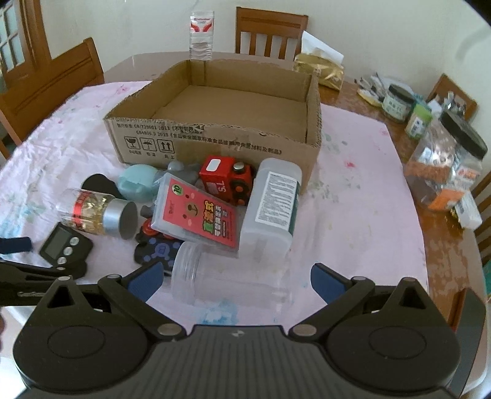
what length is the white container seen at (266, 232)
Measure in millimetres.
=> 99 millimetres.
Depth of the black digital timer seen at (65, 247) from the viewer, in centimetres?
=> 20 centimetres.
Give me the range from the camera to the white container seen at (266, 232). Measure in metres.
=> 0.17 metres.
